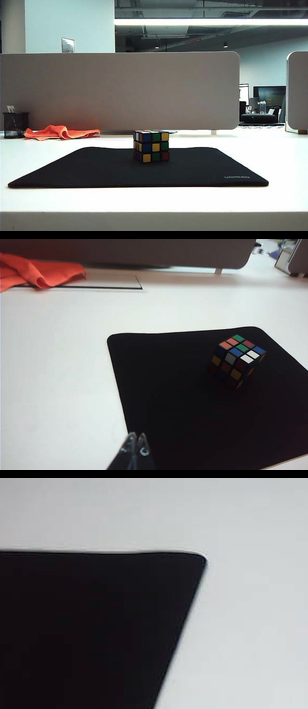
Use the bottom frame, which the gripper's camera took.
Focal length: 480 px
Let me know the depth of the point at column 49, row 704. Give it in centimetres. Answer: 31.8
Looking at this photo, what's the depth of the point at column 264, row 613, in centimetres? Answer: 35.8
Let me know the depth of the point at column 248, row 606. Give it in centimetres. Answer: 36.7
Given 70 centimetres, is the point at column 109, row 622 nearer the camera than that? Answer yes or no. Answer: yes
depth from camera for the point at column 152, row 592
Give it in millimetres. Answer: 399
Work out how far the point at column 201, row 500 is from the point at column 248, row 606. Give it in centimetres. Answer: 18.8
